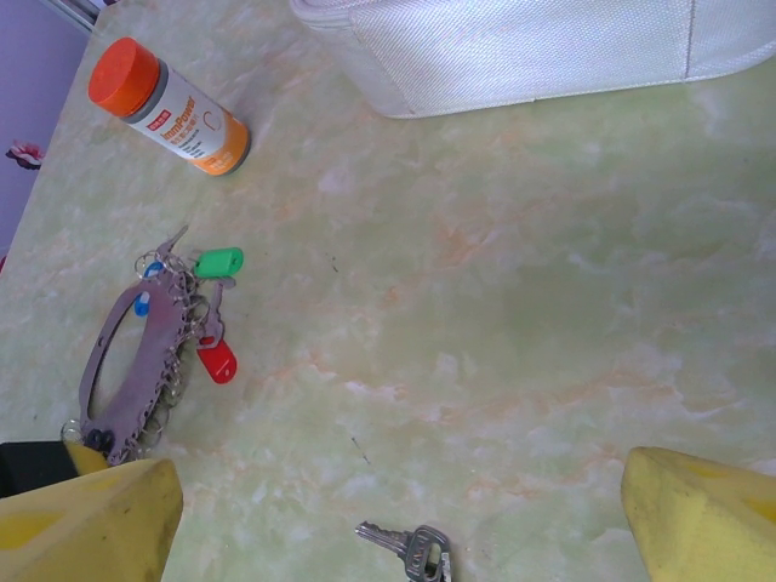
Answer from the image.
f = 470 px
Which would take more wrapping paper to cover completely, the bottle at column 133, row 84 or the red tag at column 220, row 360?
the bottle
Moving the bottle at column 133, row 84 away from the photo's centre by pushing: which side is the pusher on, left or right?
right
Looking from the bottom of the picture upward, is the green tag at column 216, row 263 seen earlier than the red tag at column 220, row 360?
no
